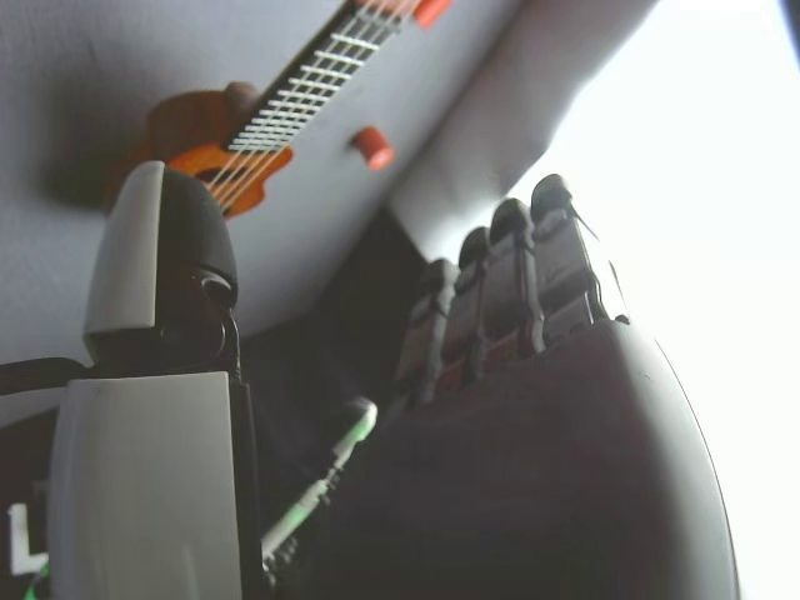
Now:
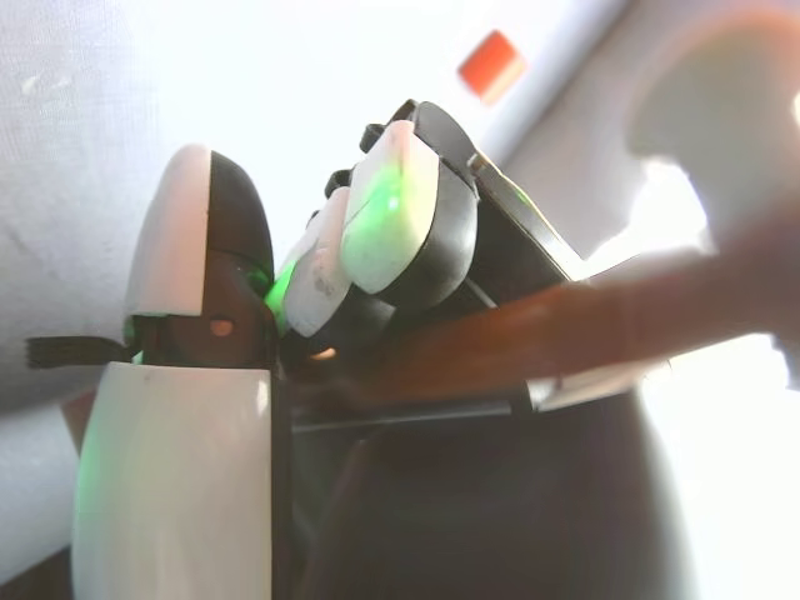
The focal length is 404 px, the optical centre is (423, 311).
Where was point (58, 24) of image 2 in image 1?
out of view
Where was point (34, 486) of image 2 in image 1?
[51, 311]
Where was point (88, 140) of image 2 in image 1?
out of view
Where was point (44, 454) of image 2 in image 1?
[65, 274]
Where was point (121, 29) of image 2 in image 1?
out of view
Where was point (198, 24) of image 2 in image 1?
out of view
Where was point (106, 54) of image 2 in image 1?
out of view
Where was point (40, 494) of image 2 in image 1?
[54, 324]
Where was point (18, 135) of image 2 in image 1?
out of view
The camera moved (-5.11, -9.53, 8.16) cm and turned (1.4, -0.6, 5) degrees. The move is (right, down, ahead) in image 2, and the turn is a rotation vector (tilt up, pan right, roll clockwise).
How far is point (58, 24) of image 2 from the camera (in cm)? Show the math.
In image 1: out of view, so can't triangulate
Depth by eye ≈ 8.9 cm
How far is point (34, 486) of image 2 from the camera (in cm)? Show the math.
In image 1: (51, 311)
Lens distortion: too large to triangulate
Depth by eye ≈ 30.4 cm
